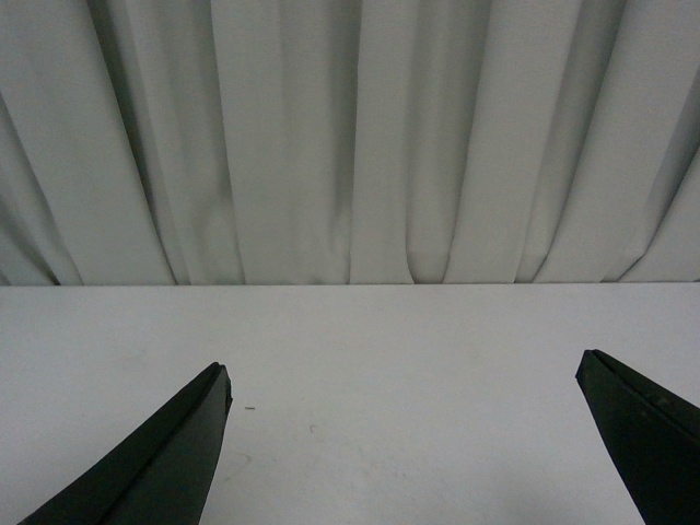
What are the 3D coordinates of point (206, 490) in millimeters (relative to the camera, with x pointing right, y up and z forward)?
(-30, -47, 91)

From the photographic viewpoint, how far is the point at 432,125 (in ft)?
1.50

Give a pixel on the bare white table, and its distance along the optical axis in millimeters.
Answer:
(383, 350), 501 millimeters

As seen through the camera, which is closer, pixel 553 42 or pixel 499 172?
pixel 553 42

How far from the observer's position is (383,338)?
1.706 feet

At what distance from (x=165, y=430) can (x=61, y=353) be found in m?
0.52

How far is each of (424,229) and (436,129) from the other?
121 mm

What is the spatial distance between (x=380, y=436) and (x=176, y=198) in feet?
1.12

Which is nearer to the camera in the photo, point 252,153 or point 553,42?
point 553,42

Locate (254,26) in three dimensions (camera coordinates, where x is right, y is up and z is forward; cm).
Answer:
(-8.7, 21.9, 39.3)

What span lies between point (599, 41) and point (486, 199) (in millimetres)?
182

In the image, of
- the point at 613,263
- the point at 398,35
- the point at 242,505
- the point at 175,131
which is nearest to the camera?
the point at 242,505

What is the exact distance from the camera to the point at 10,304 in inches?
22.80

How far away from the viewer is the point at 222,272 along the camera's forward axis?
0.58 meters

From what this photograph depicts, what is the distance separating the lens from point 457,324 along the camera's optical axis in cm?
54.2

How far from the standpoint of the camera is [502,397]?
17.23 inches

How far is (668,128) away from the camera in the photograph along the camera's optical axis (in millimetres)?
437

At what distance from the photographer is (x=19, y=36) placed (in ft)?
1.33
